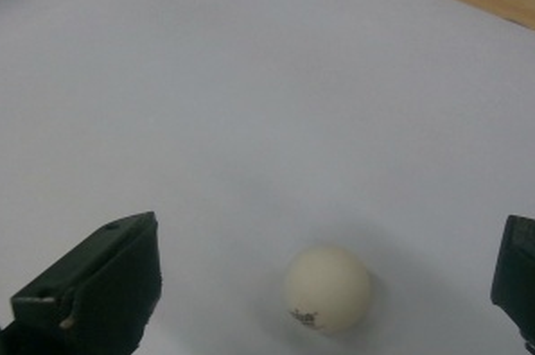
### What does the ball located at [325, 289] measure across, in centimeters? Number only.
4

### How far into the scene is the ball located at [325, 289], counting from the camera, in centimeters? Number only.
16

